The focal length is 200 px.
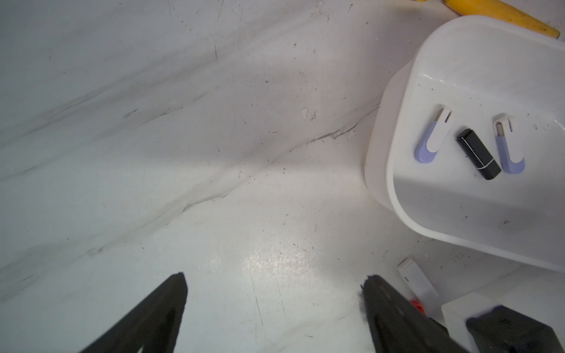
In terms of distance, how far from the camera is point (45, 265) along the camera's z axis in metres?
0.209

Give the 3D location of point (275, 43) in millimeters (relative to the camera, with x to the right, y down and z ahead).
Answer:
(-3, -128, 208)

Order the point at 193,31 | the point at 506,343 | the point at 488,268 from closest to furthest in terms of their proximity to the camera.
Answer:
the point at 506,343 → the point at 193,31 → the point at 488,268

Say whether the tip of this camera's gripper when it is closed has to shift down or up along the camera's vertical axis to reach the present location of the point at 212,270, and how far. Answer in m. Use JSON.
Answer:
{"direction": "down", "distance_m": 0.048}

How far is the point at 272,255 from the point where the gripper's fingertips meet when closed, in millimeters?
129

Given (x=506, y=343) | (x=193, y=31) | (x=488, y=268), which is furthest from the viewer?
(x=488, y=268)

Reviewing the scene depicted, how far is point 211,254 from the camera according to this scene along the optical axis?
216 millimetres

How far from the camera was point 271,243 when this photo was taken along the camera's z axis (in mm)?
219

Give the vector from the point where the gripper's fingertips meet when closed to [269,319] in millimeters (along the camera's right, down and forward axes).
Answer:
(-10, 102, 127)

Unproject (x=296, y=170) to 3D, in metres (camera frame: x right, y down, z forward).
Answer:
(0.020, -0.004, 0.216)

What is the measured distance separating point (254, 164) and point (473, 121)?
0.807 ft

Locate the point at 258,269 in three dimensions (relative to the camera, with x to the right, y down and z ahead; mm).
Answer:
(-22, 98, 219)

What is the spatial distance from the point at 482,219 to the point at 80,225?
0.442 m

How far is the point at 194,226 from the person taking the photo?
21.4cm

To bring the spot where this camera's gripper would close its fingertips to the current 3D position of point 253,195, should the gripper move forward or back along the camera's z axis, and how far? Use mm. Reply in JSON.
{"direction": "forward", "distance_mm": 120}

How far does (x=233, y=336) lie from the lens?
222 millimetres

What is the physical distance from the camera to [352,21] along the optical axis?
0.689 feet

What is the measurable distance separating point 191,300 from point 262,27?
28.4cm

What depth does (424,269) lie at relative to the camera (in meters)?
0.228

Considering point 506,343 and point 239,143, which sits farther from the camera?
point 239,143

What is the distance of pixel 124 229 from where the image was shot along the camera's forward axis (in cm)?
21.1

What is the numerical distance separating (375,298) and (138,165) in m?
0.233

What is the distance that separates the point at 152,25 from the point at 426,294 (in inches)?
15.98

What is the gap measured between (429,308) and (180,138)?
1.090 ft

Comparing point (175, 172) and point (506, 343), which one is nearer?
point (506, 343)

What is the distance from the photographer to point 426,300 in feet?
0.752
